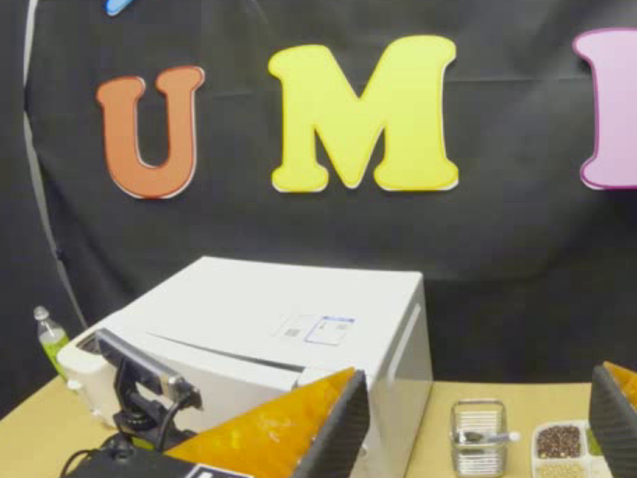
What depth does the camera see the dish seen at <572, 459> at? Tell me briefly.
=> Estimated at 18.8 inches.
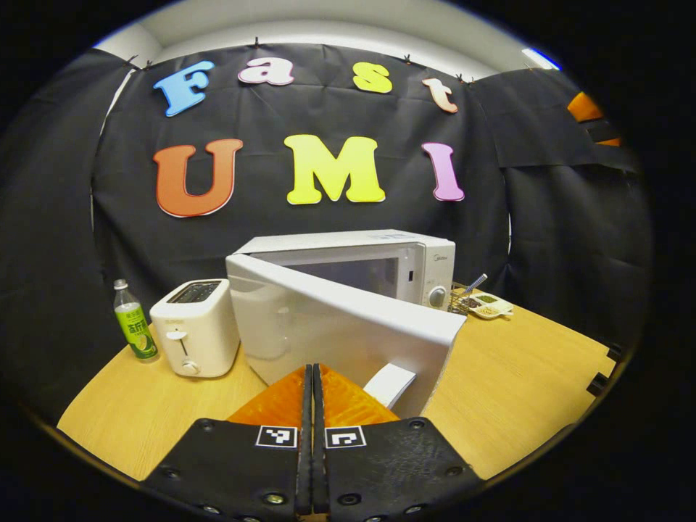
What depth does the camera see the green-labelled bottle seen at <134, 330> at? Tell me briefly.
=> Estimated at 10.9 inches.
